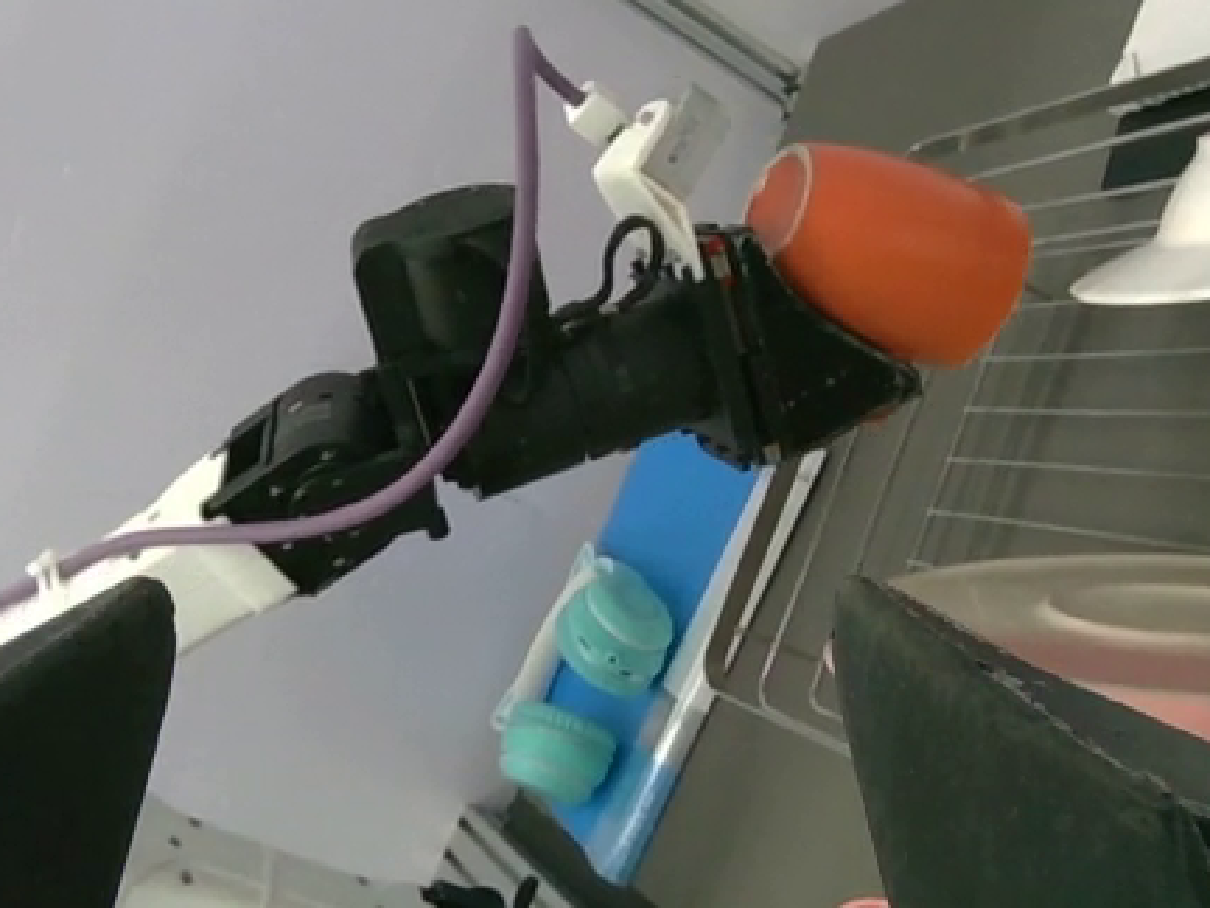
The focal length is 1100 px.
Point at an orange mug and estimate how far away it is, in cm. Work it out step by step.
Pixel: (906, 253)
Edge pixels: (762, 182), (1013, 307)
Apparent span = √((1013 - 762)² + (307 - 182)²) = 280 px
Physical span ≈ 11.7 cm
Distance from the camera = focal length × physical span / apparent span = 1100 × 11.7 / 280 = 46.0 cm
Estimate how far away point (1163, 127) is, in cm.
56.8
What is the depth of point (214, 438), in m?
0.872
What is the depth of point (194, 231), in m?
0.859
